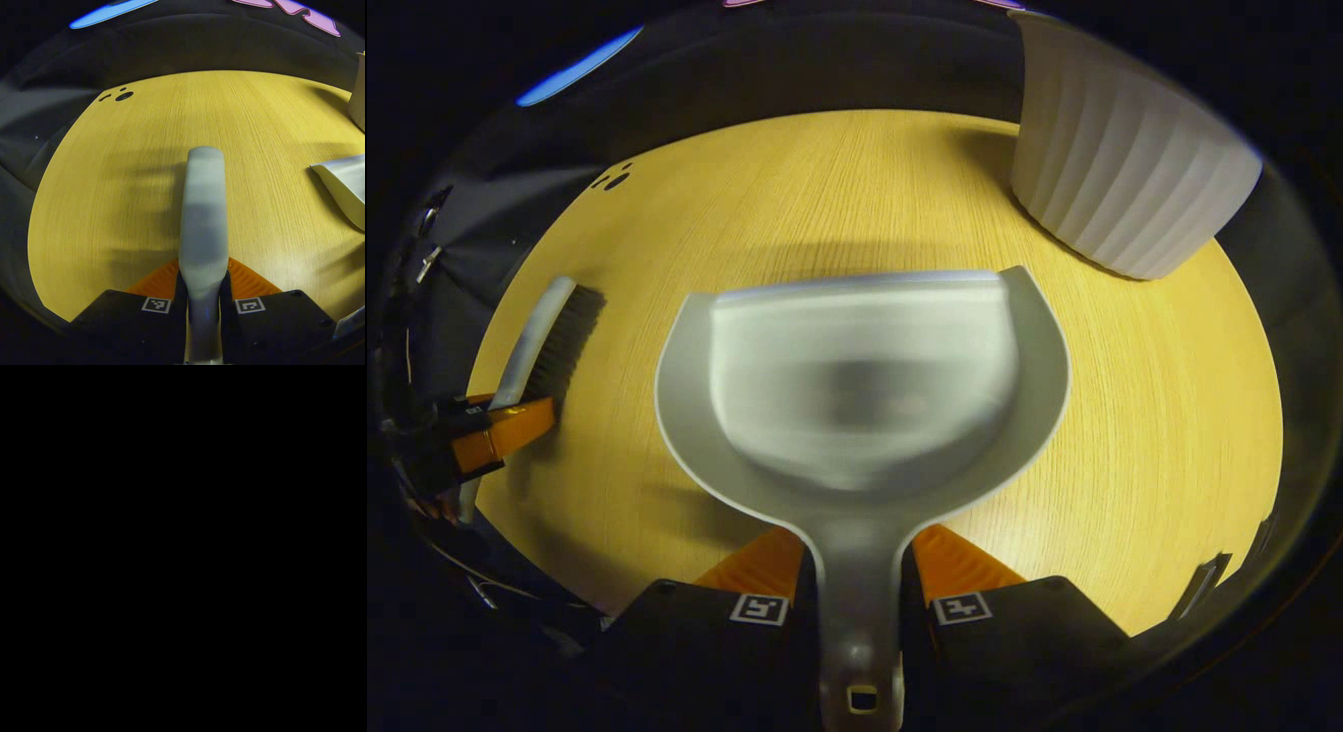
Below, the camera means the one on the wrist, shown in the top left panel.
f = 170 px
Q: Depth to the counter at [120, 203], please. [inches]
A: Somewhere near 7.5 inches.
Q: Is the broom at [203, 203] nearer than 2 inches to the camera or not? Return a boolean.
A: false
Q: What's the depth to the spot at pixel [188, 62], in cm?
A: Around 34.2 centimeters.
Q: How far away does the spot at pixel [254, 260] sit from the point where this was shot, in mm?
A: I'd estimate 130 millimeters.
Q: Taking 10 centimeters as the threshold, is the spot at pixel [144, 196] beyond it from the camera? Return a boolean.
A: true
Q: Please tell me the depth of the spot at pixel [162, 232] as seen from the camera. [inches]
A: Close to 6.5 inches.
